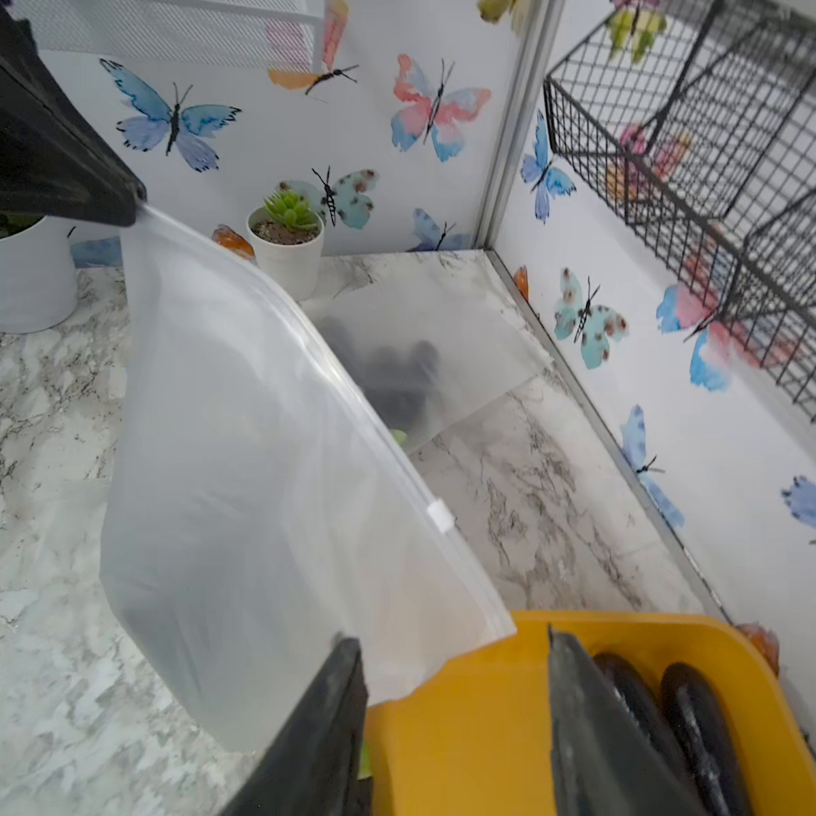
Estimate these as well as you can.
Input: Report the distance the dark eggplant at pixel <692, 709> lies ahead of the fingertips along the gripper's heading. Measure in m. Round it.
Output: About 0.16 m, forward only.
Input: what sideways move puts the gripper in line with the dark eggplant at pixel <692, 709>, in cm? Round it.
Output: Best guess: 19 cm to the right.
